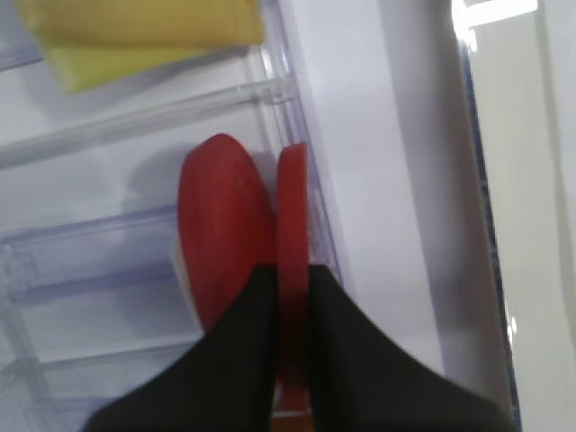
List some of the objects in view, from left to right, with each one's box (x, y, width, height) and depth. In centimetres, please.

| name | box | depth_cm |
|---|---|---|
| clear plastic organizer tray | [0, 0, 338, 432] | 21.9 |
| clear plastic organizer tray | [0, 0, 41, 71] | 19.1 |
| yellow packet | [42, 43, 164, 50] | 10.5 |
| red plastic object | [177, 134, 99, 197] | 12.4 |
| red plastic object | [277, 144, 32, 267] | 10.3 |

